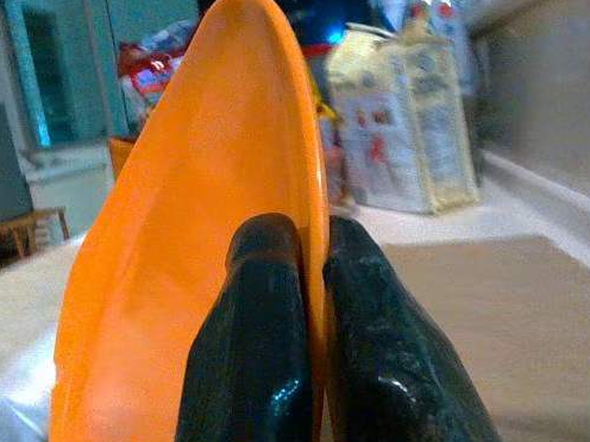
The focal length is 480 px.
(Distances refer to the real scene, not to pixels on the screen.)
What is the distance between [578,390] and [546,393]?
13mm

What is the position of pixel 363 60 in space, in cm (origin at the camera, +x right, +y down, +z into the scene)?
(8.1, -19.1, 56.5)

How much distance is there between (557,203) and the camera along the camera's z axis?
1.398 ft

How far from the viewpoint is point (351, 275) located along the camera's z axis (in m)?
0.071

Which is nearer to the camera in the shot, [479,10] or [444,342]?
[444,342]

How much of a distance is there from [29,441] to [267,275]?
0.817 ft

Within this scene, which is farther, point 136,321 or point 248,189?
point 136,321

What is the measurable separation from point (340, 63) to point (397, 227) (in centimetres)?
22.6

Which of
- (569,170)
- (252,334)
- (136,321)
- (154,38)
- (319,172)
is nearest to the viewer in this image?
(252,334)

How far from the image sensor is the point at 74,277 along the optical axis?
0.756ft

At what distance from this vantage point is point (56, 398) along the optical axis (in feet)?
0.706

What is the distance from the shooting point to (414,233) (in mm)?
469

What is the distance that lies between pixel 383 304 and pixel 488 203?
52.0cm

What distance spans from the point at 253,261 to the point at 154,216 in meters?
0.143

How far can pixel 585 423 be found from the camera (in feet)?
0.674

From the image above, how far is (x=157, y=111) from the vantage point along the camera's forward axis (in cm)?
19.5

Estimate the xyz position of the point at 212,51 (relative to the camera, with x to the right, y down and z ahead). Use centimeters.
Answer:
(-2.8, -5.8, 15.9)

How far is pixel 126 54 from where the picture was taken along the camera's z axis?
26.33 inches

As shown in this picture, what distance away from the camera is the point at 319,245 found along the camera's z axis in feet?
0.263

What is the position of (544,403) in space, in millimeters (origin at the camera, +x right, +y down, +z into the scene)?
(103, 76, 209)

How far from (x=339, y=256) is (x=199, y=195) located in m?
0.117

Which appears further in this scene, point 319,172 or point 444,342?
point 319,172

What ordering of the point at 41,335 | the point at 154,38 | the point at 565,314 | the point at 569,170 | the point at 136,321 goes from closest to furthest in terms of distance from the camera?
the point at 136,321
the point at 565,314
the point at 41,335
the point at 569,170
the point at 154,38
